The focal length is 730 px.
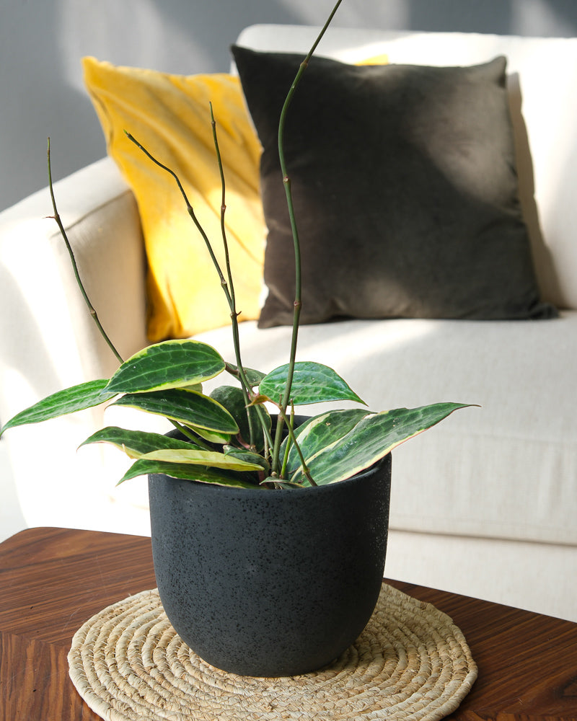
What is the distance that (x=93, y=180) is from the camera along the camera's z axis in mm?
1345

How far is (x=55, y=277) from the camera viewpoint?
105 centimetres

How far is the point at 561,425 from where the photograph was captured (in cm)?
92

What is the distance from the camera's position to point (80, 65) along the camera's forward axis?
218cm

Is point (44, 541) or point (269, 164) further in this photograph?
point (269, 164)

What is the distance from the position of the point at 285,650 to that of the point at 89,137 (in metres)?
2.11

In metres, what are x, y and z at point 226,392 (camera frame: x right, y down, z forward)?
(-0.04, 0.02, 0.52)

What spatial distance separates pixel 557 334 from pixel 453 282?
0.65 feet

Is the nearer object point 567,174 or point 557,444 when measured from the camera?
point 557,444

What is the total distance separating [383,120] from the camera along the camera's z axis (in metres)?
1.32

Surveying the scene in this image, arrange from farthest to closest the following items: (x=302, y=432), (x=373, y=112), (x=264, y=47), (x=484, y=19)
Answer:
(x=484, y=19)
(x=264, y=47)
(x=373, y=112)
(x=302, y=432)

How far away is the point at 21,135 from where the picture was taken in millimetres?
2227

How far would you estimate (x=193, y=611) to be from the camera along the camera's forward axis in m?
0.44

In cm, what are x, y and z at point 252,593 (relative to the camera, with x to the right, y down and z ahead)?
(-2, 13, 42)

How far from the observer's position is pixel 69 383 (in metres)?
1.08

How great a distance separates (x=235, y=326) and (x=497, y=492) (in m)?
0.62

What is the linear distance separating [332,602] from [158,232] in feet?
3.26

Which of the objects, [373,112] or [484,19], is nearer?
[373,112]

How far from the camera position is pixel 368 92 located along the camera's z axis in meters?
1.33

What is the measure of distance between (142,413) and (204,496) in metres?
0.62

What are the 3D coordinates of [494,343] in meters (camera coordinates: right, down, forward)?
(0.32, -0.03, 1.15)

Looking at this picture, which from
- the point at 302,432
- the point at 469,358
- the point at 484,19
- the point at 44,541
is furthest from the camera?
the point at 484,19

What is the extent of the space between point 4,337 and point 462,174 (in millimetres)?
835
